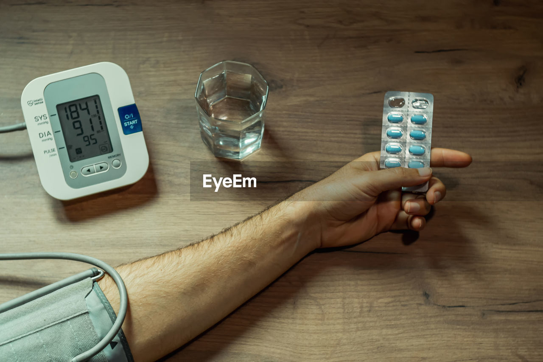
In this image, the depth of the blister pack of pills located at <407, 133> is roughly 71.0 centimeters.
Measured across, the blister pack of pills located at <407, 133> comes to 5.0 centimeters.
Based on the photo, the length of the glass of water located at <231, 108> is estimated at 10.5 centimeters.
The real width of the blood pressure monitor located at <85, 130> is roughly 12.8 centimeters.
Measured in 3D, the distance from the glass of water located at <231, 108> to the blood pressure monitor located at <85, 130> is 15.6 centimeters.
The breadth of the glass of water located at <231, 108> is about 7.2 centimeters.
